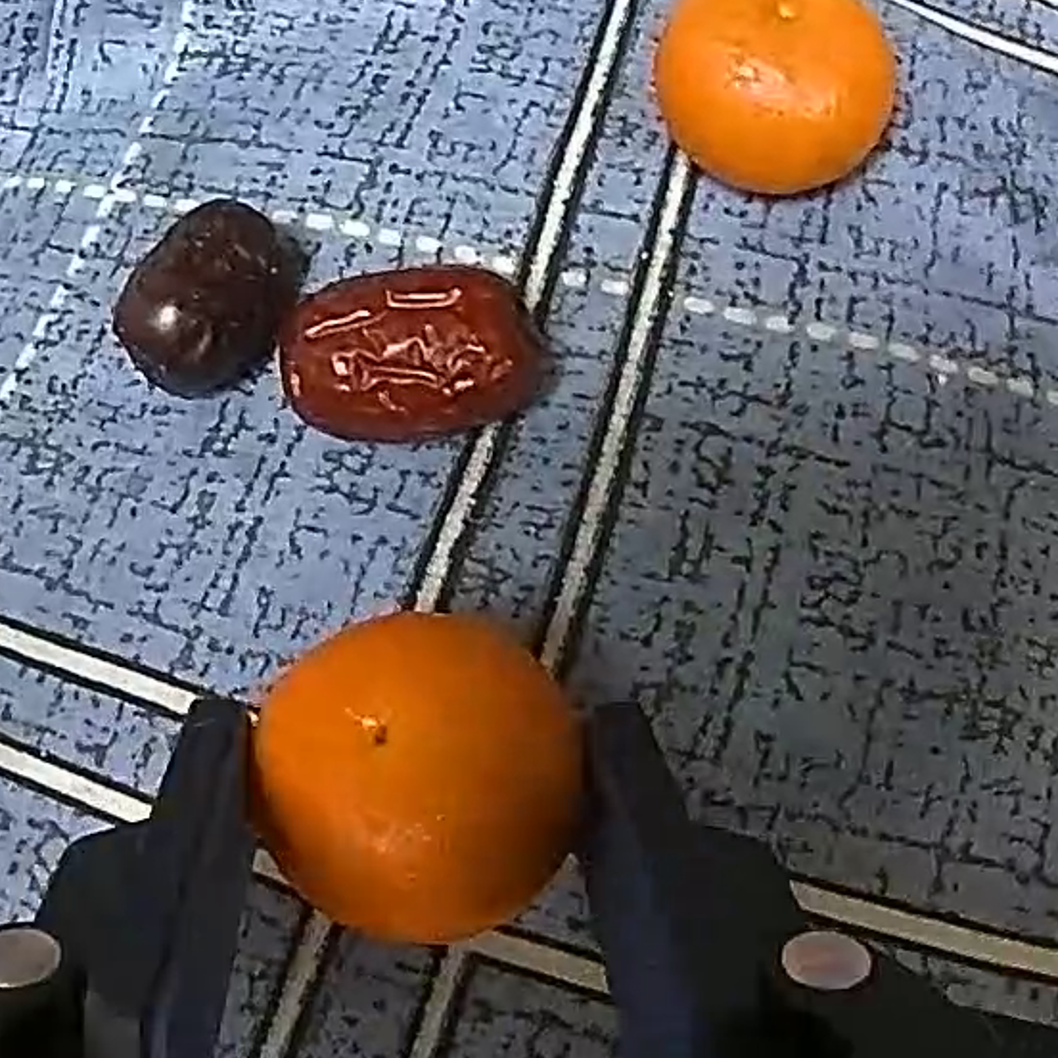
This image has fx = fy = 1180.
The horizontal direction the mandarin must move in the image to reach the dark date seen at x=207, y=296 is left.
In this photo, the way the tangerine must go, left or right, to reach the mandarin is left.
From the camera's view, relative to the wrinkled red date seen at x=414, y=353, the tangerine is on the right.
Toward the dark date seen at x=207, y=296, the mandarin must move in the image in this vertical direction: up.
